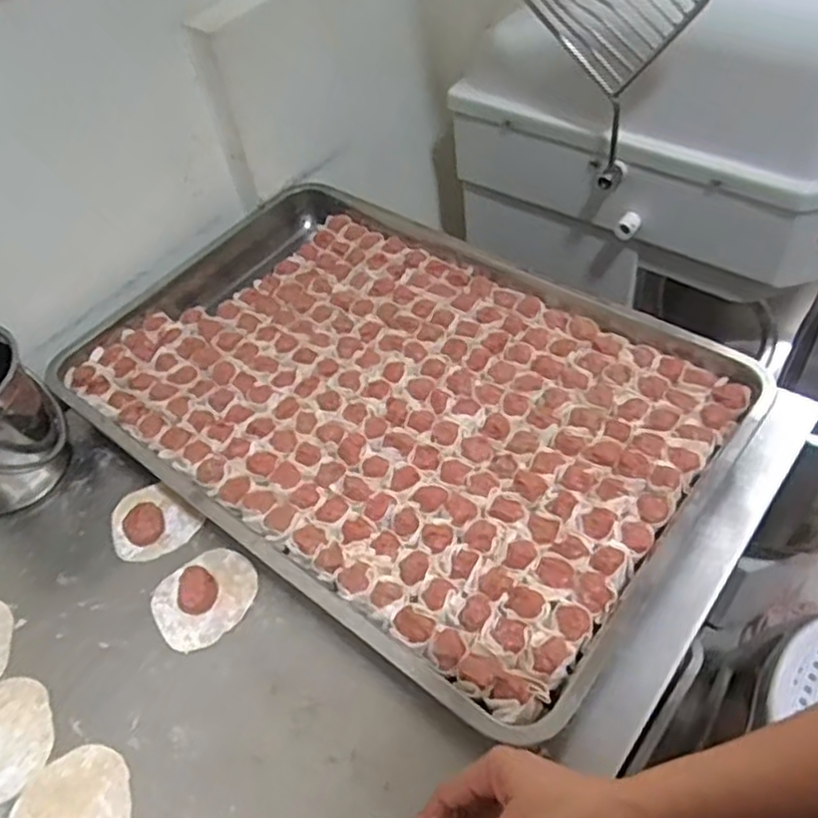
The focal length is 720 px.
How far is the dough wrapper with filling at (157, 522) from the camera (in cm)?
63.5
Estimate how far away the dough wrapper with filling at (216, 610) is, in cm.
58.5
